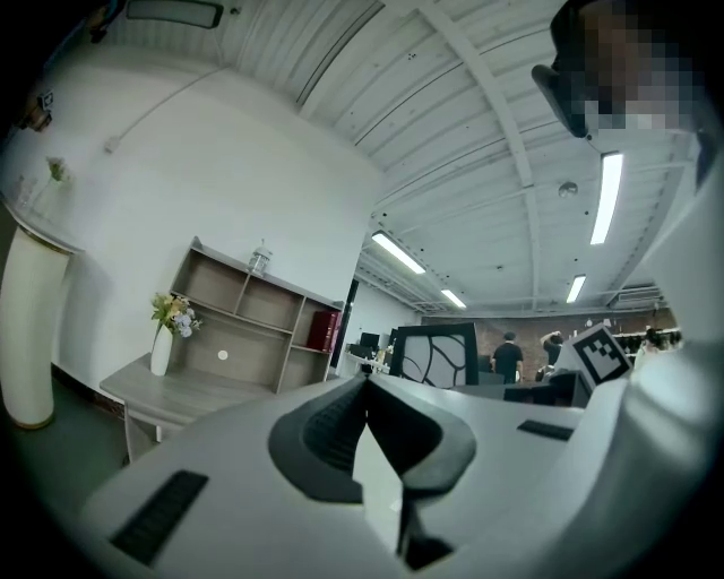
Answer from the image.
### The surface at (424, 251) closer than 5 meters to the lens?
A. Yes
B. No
A

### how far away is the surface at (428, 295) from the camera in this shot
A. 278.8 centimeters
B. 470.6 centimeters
B

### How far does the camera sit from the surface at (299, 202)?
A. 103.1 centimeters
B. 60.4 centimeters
A

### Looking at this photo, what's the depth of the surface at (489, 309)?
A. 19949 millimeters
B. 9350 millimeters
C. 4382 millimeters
C

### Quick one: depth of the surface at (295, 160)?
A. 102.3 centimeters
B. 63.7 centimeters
A

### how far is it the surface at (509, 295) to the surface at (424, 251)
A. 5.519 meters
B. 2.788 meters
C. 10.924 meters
B

